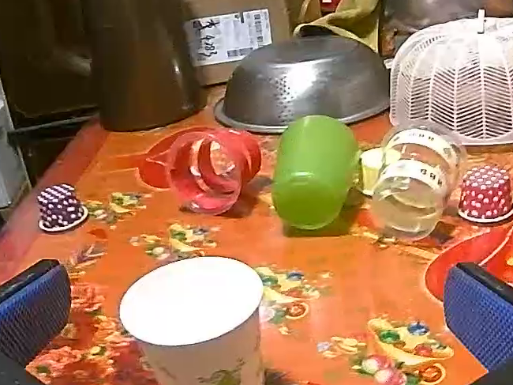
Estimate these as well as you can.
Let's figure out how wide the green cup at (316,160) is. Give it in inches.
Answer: Something like 2.4 inches.
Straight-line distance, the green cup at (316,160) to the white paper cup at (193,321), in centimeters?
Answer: Estimated: 22.5 centimeters.
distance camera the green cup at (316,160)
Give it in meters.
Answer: 0.462 meters.
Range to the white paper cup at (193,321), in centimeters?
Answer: About 26.1 centimeters.
